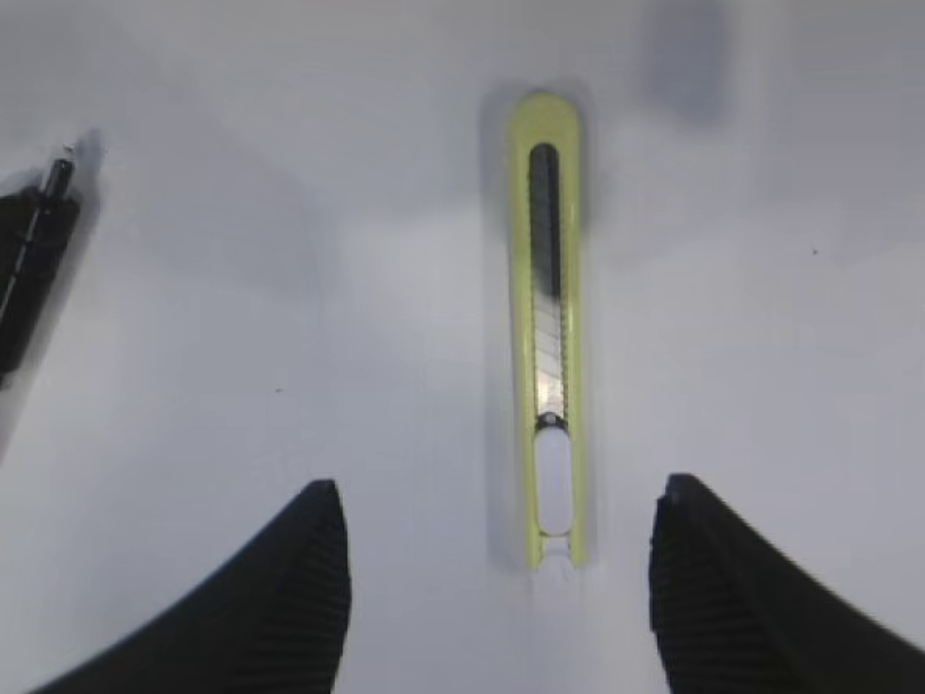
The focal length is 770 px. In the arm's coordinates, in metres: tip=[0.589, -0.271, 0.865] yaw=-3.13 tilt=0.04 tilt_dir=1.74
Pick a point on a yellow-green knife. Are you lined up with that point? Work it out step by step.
Yellow-green knife: at (545, 321)
Spot straight below the gripper: (488, 316)
Gap right in the picture ~ 0.013 m
Gap up in the picture ~ 0.001 m
Picture right, in the arm's axes = (cos(yaw), sin(yaw)) = (cos(-3.13), sin(-3.13)) = (-1.000, -0.012)
Picture up, in the arm's axes = (-sin(yaw), cos(yaw)) = (0.012, -1.000)
Move = gap right * picture right + gap up * picture up = 0.013 * (-1.000, -0.012) + 0.001 * (0.012, -1.000) = (-0.013, -0.001) m
Goal = tip + move = (0.589, -0.271) + (-0.013, -0.001) = (0.576, -0.272) m
Distance to move = sqrt((-0.013)**2 + (-0.001)**2) = 0.013 m
Lined up (within 0.02 m)? 0.013 < 0.02, so yes
